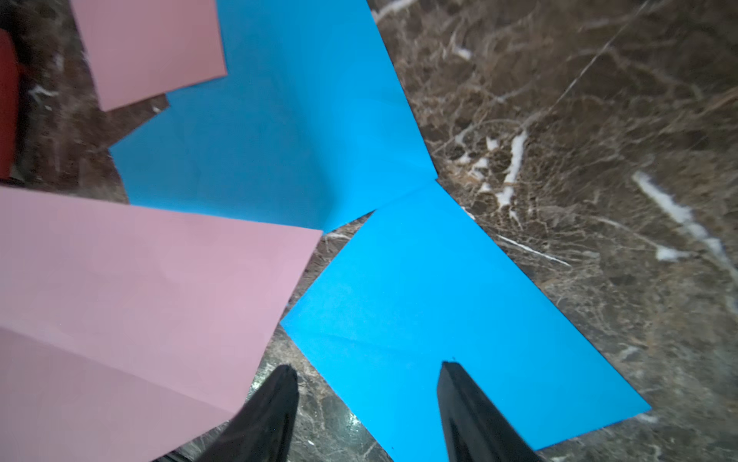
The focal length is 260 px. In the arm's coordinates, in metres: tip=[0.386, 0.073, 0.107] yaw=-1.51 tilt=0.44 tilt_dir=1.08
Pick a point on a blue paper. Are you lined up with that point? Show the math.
Blue paper: pixel (421, 295)
Spot straight below the gripper: (420, 273)
Offset right in the picture ~ 0.002 m
Offset up in the picture ~ -0.017 m
Picture right, in the arm's axes = (cos(yaw), sin(yaw)) = (cos(-1.51), sin(-1.51)) = (0.061, -0.998)
Picture up, in the arm's axes = (-sin(yaw), cos(yaw)) = (0.998, 0.061)
Move = offset right * picture right + offset up * picture up = 0.002 * (0.061, -0.998) + (-0.017) * (0.998, 0.061) = (-0.017, -0.003) m
New position = tip + move = (0.386, 0.073) + (-0.017, -0.003) = (0.369, 0.070) m
Length of the move = sqrt((-0.017)**2 + (-0.003)**2) = 0.017 m
Lined up (within 0.02 m)? 0.017 < 0.02, so yes
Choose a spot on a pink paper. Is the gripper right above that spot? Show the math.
Pink paper: pixel (152, 42)
Spot straight below the gripper: (420, 273)
Offset right in the picture ~ -0.246 m
Offset up in the picture ~ 0.167 m
Picture right, in the arm's axes = (cos(yaw), sin(yaw)) = (cos(-1.51), sin(-1.51)) = (0.061, -0.998)
Picture up, in the arm's axes = (-sin(yaw), cos(yaw)) = (0.998, 0.061)
Move = offset right * picture right + offset up * picture up = -0.246 * (0.061, -0.998) + 0.167 * (0.998, 0.061) = (0.152, 0.256) m
New position = tip + move = (0.386, 0.073) + (0.152, 0.256) = (0.538, 0.329) m
Length of the move = sqrt(0.152**2 + 0.256**2) = 0.298 m
Lined up (within 0.02 m)? 0.298 >= 0.02, so no
